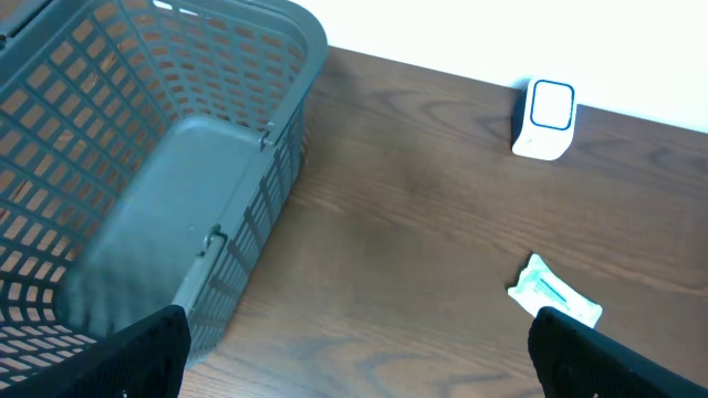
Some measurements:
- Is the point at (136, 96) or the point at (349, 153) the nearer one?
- Closer: the point at (136, 96)
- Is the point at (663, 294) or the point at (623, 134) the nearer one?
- Closer: the point at (663, 294)
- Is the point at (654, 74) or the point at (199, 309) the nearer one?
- Closer: the point at (199, 309)
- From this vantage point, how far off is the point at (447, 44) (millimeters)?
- Looks like 672 mm.
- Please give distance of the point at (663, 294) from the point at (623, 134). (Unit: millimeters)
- Looks like 308 mm.
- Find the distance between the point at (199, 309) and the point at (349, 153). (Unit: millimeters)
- Somewhere around 390 mm.
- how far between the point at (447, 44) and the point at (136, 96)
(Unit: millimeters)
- It comes to 530 mm.
